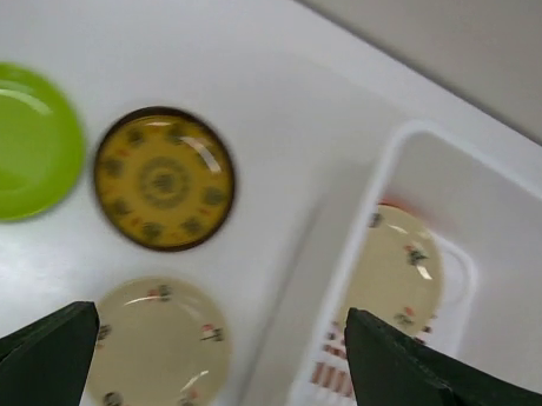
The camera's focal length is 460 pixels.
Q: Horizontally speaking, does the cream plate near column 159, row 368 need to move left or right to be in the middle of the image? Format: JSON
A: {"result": "right"}
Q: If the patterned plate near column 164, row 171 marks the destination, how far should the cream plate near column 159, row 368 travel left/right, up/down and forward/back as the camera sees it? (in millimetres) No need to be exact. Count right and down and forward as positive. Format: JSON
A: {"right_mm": 2, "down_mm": -204, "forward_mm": 15}
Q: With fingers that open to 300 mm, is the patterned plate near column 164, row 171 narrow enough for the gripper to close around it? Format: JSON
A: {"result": true}
